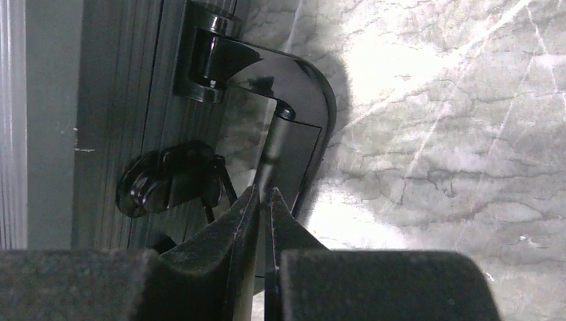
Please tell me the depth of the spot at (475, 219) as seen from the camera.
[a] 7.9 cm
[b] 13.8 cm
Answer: b
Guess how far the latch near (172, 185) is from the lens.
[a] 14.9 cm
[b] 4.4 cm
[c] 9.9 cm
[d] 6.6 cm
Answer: a
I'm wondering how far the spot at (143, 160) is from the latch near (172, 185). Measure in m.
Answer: 0.017 m
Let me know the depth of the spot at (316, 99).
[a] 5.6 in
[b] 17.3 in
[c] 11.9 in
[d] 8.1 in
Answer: a
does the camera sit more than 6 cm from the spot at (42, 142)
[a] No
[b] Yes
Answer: b
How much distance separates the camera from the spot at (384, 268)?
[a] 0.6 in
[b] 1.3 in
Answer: b
